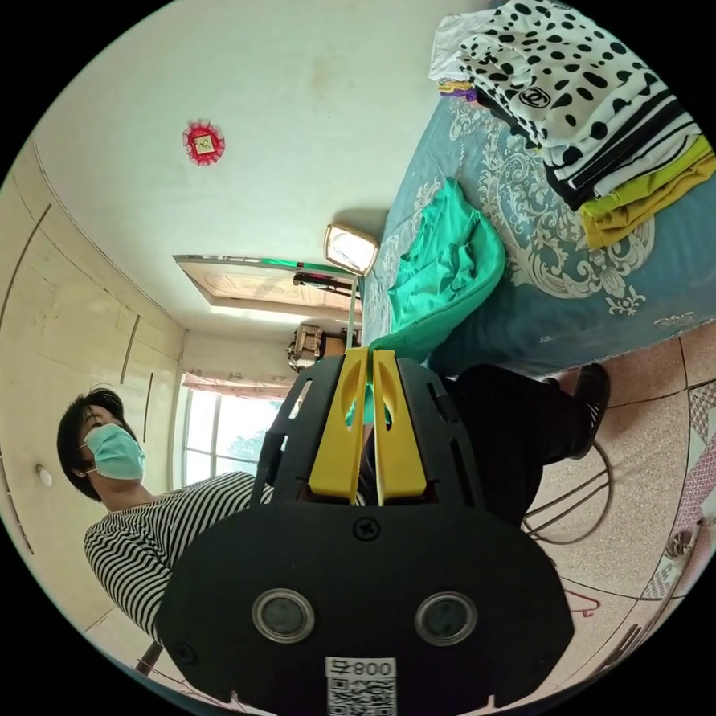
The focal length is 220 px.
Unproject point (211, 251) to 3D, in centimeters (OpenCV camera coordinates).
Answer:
(-131.1, -93.9, 163.4)

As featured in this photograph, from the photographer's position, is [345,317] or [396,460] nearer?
[396,460]

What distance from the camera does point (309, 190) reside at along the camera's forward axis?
43.90 inches

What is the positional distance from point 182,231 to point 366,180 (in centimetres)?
152.5

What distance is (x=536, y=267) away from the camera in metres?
0.253

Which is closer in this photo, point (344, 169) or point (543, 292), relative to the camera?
point (543, 292)

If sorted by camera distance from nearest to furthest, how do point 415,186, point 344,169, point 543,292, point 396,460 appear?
point 396,460
point 543,292
point 415,186
point 344,169

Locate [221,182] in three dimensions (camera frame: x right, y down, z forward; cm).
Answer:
(-85.4, -106.9, 98.0)

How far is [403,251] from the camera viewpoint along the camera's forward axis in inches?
36.86

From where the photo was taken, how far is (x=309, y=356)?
3.019 metres

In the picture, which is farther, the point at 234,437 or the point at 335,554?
the point at 234,437

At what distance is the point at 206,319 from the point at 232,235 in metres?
2.277

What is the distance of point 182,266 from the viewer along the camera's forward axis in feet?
5.755

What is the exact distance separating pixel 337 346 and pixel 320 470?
126.99 inches

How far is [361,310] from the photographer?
271.7cm

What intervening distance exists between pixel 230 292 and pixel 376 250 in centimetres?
204.3

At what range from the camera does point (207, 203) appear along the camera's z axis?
44.49 inches

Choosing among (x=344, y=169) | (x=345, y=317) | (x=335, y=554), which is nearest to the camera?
(x=335, y=554)

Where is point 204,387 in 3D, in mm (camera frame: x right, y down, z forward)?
(-2660, 516, 3377)

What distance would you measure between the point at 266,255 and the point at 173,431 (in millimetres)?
3657

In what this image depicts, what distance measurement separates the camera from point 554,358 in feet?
1.192

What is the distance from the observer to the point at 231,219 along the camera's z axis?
130.6cm

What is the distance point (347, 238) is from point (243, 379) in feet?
10.100
